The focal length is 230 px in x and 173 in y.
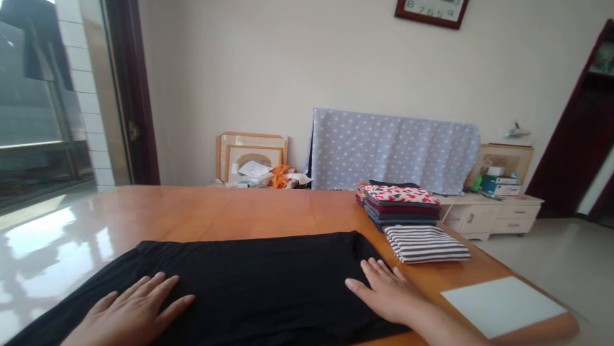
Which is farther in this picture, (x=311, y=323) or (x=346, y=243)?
(x=346, y=243)

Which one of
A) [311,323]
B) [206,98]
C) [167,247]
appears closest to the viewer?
[311,323]

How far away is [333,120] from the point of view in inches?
56.82

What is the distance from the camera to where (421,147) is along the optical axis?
1626mm

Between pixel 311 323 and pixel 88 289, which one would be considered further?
pixel 88 289

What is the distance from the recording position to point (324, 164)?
1.564 meters

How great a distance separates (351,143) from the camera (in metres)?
1.526

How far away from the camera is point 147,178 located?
1580 mm

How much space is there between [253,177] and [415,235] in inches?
49.16

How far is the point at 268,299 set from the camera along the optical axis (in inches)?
16.04

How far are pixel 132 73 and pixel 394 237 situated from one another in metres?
1.621

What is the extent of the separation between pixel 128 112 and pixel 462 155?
228.3cm

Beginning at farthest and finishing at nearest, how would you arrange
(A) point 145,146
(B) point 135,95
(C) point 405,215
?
(A) point 145,146, (B) point 135,95, (C) point 405,215

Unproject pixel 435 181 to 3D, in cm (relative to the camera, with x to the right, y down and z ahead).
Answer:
(106.7, 9.8, 175.4)

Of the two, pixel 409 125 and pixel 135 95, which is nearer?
pixel 135 95

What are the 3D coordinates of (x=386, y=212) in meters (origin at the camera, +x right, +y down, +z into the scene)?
(0.238, 0.155, 0.647)

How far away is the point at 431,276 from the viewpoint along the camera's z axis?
47.4 cm

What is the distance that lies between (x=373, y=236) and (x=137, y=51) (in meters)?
1.611

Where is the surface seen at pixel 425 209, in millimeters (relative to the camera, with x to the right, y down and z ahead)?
(356, 143, 638)

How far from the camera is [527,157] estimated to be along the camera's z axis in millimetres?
2107

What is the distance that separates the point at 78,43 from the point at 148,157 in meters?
0.775

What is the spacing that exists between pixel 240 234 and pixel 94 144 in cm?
147.6

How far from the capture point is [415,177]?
172.1cm
